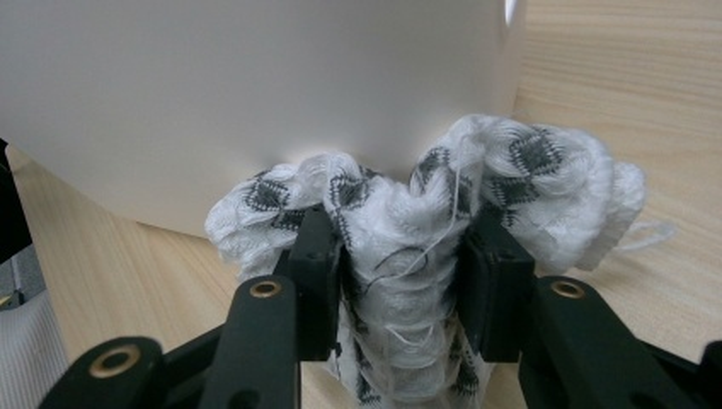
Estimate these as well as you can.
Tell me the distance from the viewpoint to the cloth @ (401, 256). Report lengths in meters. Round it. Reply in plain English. The camera is separated from the cloth @ (401, 256) by 0.08 m.
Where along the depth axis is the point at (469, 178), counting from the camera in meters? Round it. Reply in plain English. Measured from the camera, the point at (469, 178) is 0.08 m away.
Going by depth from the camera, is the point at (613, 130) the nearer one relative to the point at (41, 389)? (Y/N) Y
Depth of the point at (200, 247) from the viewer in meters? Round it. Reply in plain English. From where the picture was taken, the point at (200, 247) is about 0.21 m away.
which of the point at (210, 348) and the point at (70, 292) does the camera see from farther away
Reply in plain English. Of the point at (210, 348) and the point at (70, 292), the one farther from the camera is the point at (70, 292).
